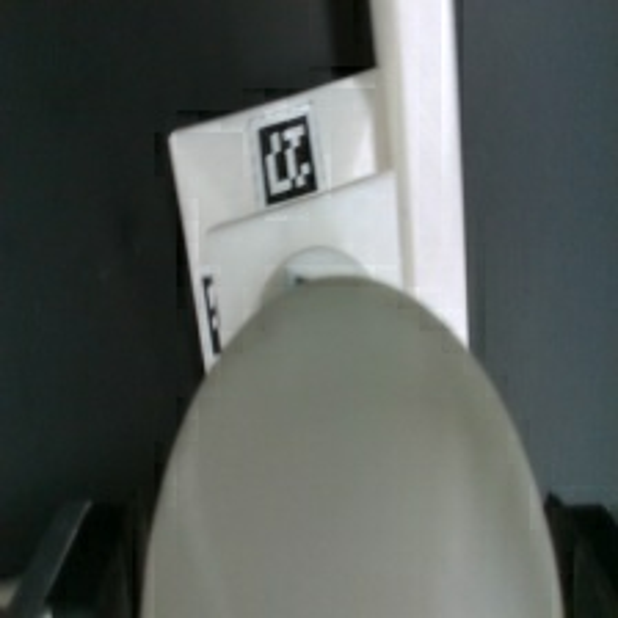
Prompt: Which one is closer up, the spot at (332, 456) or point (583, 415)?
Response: The spot at (332, 456).

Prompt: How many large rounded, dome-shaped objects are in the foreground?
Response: Just one

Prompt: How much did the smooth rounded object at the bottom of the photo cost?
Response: I can't tell its price from the photo.

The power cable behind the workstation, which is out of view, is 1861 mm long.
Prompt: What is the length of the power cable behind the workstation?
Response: The power cable is 1861 mm long.

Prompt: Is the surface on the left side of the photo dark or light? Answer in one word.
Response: Dark

